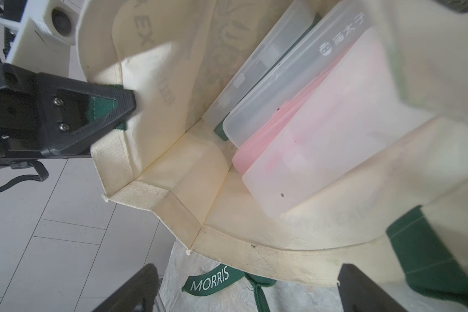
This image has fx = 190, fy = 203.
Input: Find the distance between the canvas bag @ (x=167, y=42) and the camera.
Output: It's about 17.3 cm away.
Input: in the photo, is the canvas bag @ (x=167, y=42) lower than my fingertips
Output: No.
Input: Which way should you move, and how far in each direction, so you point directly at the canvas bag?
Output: That's 7.7 cm to the left and 10.3 cm up.
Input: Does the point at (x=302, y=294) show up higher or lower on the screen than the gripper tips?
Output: In the photo, the point at (x=302, y=294) appears lower than the gripper tips.
